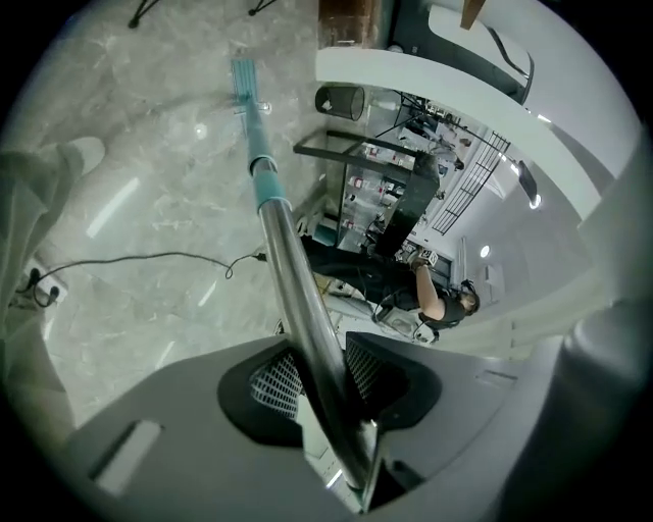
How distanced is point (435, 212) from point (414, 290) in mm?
7599

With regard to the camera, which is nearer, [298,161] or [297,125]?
[297,125]

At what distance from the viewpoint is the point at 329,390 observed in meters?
0.071

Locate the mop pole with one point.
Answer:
[302, 306]

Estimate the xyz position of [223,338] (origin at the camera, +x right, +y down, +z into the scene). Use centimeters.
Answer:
(-83.6, 64.5, 103.7)

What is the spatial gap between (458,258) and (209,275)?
869.3cm

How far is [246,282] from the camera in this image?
1.060 m

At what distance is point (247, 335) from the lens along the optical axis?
4.576ft

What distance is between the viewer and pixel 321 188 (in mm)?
1470

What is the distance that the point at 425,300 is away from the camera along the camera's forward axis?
28.16 inches

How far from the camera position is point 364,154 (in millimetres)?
1030

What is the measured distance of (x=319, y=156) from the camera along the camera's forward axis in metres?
0.805

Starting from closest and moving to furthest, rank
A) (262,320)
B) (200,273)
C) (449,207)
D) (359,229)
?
1. (200,273)
2. (359,229)
3. (262,320)
4. (449,207)

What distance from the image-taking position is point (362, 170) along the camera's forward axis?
3.641ft

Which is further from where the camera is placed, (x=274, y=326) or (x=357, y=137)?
(x=274, y=326)

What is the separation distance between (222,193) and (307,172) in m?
0.732

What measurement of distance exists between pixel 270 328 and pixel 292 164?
1.940 metres

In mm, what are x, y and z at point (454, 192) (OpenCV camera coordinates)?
(5448, -2907, 5138)
